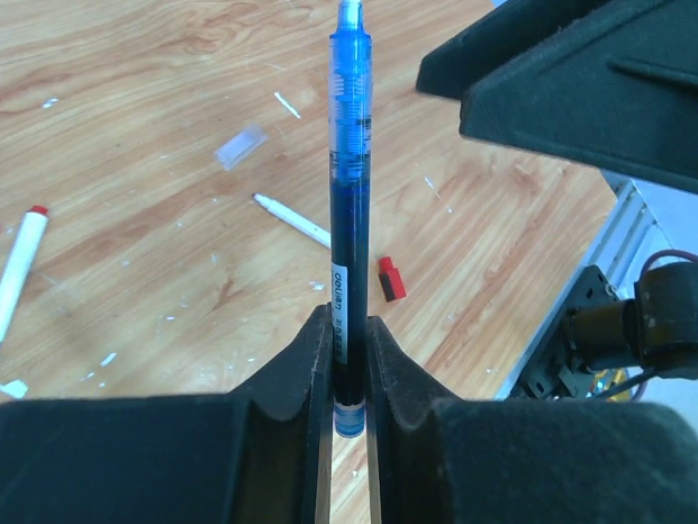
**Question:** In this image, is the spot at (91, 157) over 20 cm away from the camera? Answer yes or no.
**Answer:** yes

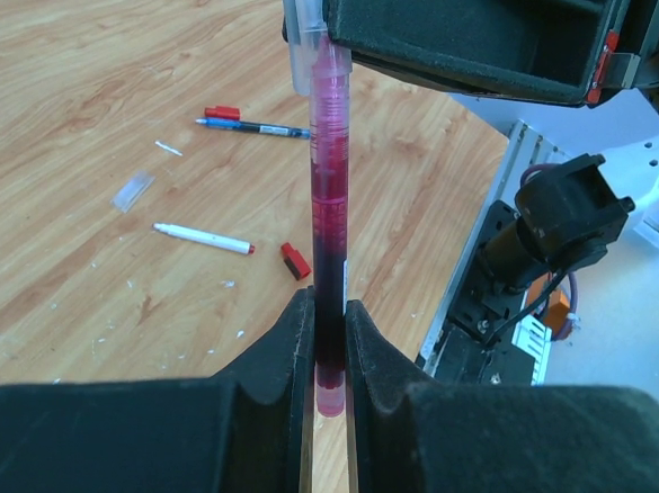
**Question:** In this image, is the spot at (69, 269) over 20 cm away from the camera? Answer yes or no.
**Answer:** yes

